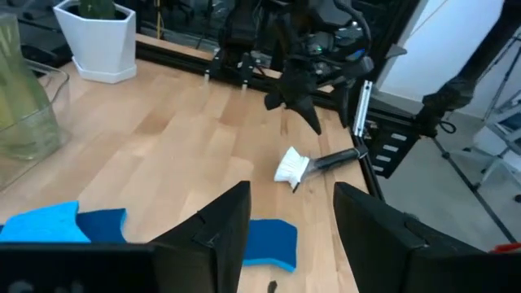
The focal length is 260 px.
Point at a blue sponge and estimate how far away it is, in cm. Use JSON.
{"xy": [272, 234], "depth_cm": 37.7}
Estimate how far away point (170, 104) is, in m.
0.60
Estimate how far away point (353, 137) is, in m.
0.69
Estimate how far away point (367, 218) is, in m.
0.08
